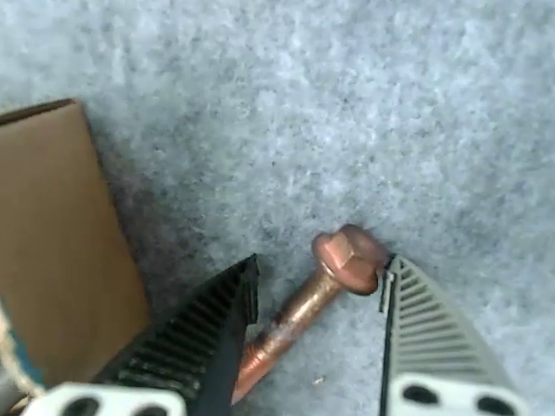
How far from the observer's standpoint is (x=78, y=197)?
0.101m

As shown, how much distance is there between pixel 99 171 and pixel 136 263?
3.0 centimetres

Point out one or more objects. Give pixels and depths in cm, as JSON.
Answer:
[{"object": "grey carpet", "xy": [402, 93], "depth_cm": 10.0}, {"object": "cardboard box", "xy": [48, 223], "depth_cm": 8.9}]

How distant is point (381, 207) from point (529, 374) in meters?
0.076

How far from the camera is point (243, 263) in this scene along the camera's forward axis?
12.0 cm

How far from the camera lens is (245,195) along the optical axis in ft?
0.375

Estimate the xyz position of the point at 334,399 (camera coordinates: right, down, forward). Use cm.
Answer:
(1.9, 6.4, 14.2)

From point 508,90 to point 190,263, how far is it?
95mm

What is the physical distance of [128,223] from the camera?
0.120m

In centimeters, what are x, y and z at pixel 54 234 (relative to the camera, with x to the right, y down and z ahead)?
(-4.7, 0.6, 9.0)

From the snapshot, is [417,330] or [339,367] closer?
[417,330]

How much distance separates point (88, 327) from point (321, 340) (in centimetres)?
6.9

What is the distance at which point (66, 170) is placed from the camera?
9.8 cm

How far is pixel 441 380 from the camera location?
7.5 centimetres

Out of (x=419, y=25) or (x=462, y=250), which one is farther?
(x=462, y=250)

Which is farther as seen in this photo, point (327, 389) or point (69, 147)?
point (327, 389)

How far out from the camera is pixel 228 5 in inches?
3.75

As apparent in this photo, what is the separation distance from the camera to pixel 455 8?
9.2 cm
